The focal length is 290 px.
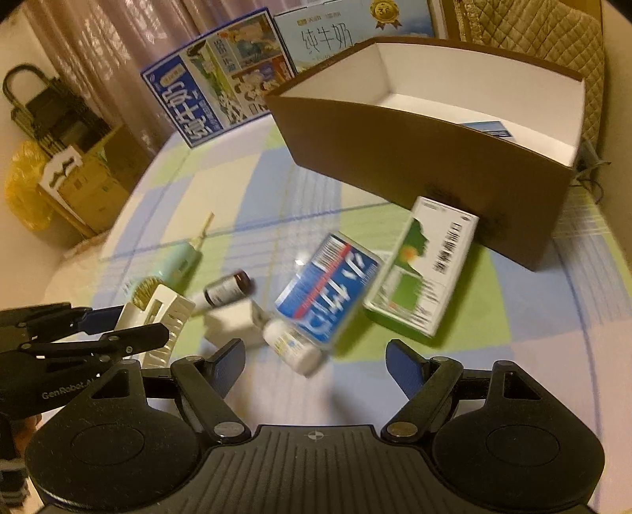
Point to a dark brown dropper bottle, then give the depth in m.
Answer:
(227, 291), 0.292 m

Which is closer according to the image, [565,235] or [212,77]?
[565,235]

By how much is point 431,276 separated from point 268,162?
0.330 m

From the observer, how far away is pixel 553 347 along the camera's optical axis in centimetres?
17.3

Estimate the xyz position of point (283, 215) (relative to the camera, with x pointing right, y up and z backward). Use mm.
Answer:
(-40, 71, -357)

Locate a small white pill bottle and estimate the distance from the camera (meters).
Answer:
(292, 348), 0.223 meters

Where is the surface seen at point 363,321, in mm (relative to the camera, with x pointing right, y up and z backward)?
(41, -40, -246)

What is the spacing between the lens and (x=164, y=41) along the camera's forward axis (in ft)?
3.357

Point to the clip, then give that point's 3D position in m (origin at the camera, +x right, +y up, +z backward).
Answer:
(166,316), at (-0.112, -0.032, -0.200)

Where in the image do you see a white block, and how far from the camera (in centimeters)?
[233, 324], 23.9 centimeters

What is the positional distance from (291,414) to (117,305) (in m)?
0.331

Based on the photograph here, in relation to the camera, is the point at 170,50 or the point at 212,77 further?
the point at 170,50

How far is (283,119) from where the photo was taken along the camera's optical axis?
0.329 m

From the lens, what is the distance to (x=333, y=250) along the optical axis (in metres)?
0.232

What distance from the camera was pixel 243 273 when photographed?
0.981ft

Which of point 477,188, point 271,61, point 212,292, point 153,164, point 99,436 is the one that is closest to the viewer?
point 99,436

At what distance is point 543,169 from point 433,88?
0.337 m

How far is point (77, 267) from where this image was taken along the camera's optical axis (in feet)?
3.639

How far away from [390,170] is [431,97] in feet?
0.844

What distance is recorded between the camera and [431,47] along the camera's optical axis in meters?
0.314

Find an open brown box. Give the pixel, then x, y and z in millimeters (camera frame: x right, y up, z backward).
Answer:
(415, 166), at (88, 95, -239)

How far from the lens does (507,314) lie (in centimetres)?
20.4

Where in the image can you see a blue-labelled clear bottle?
(328, 293)
